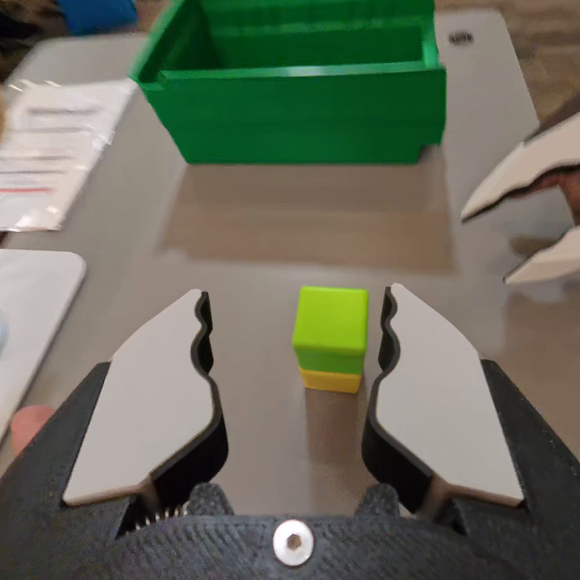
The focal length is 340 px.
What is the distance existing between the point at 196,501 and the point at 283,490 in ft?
0.636

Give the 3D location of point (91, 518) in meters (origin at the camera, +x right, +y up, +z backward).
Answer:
(-0.033, -0.039, -0.055)

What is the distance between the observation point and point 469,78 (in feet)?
1.447

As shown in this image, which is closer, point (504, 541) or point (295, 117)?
point (504, 541)

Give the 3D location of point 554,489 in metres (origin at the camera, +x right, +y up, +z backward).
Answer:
(0.048, -0.036, -0.057)

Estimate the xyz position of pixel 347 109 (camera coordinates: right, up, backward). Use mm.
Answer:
(54, 165, -324)

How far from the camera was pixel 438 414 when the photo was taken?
72mm

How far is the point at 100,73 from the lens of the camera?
0.562 meters

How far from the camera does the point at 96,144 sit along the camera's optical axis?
0.460 meters

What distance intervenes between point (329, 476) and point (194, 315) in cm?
17.6

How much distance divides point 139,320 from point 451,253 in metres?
0.292

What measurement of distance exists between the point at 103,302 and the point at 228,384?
0.155m

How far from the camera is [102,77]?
0.554 m

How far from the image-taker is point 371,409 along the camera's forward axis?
0.241 ft

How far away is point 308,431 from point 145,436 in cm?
19.1

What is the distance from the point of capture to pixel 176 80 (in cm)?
32.2

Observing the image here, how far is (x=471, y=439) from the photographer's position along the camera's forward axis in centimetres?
6.6

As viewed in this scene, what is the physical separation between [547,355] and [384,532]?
26.9 centimetres

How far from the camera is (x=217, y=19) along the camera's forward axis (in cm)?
45.8
